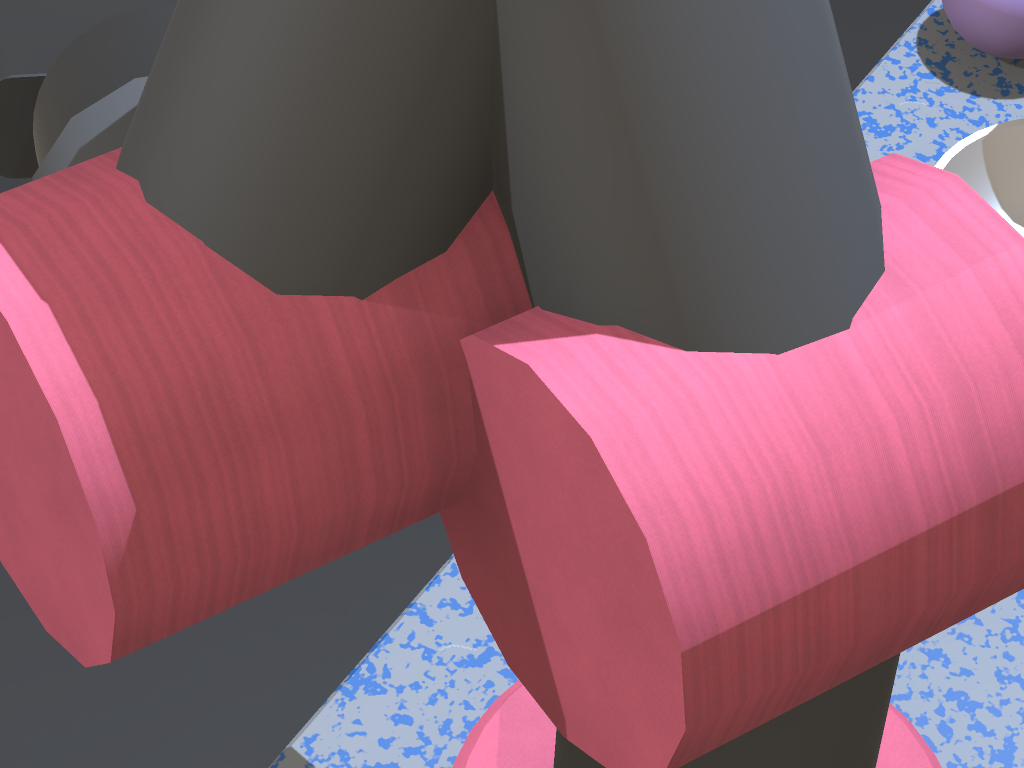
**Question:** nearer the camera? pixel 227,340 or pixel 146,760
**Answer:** pixel 227,340

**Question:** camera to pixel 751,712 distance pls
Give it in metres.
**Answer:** 0.618 meters

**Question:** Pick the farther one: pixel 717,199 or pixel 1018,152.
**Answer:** pixel 1018,152

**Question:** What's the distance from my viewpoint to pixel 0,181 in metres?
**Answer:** 2.033 meters

